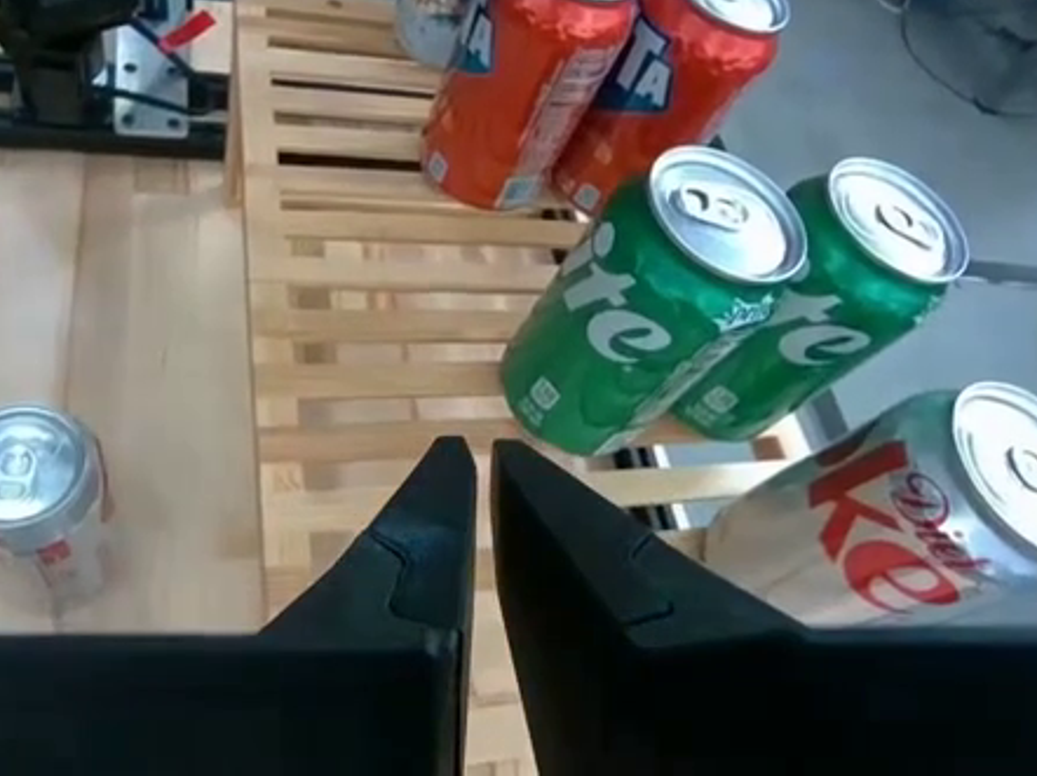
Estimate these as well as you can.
Which side, left or right, should the arm veer to avoid clipping the red can located at [702, 48]?
(A) left (B) right
Answer: A
If the silver can located at [953, 509] is ranked as more distant from the camera than the red can located at [702, 48], is that ranking wrong or correct?
(A) wrong (B) correct
Answer: A
To slide the green can located at [676, 270] toward the silver can located at [953, 509], which way do I push it, right or left, from the camera's view?
(A) left (B) right
Answer: B
Packing a shelf left to right in the order shown in the photo, does the silver can located at [953, 509] go in before or after the green can located at [676, 270]?
(A) after (B) before
Answer: A
